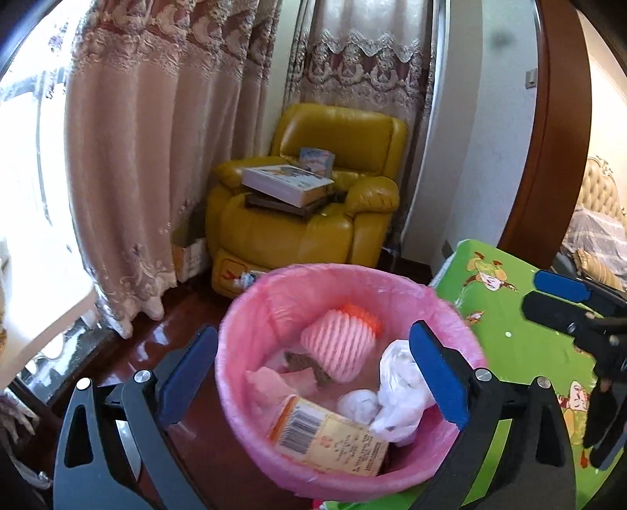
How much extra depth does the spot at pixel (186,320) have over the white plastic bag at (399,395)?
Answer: Roughly 83.4 centimeters.
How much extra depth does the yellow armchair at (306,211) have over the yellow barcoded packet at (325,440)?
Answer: Roughly 81.3 centimeters.
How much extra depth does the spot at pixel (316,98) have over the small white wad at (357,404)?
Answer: Roughly 132.2 centimeters.
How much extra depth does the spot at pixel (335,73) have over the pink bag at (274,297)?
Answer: Roughly 116.7 centimeters.
